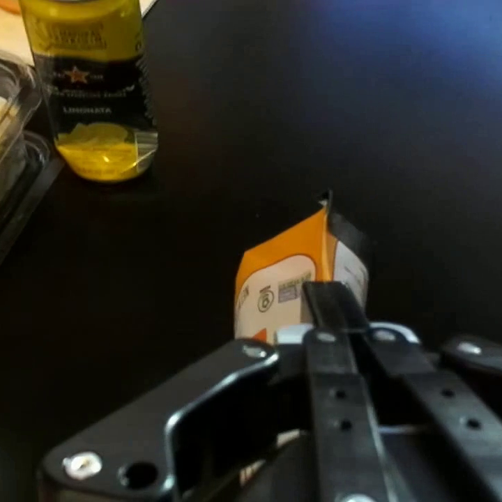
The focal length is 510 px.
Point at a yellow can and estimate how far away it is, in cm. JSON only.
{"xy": [85, 32], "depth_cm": 25.3}
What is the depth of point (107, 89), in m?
0.288
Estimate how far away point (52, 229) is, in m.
0.346
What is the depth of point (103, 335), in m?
0.308
